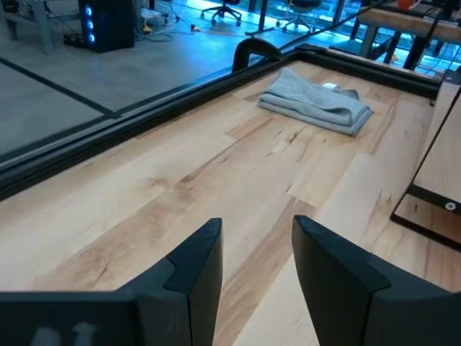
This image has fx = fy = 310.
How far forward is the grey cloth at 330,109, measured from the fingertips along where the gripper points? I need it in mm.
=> Approx. 372 mm
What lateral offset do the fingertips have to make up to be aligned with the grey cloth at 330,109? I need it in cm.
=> Right by 14 cm
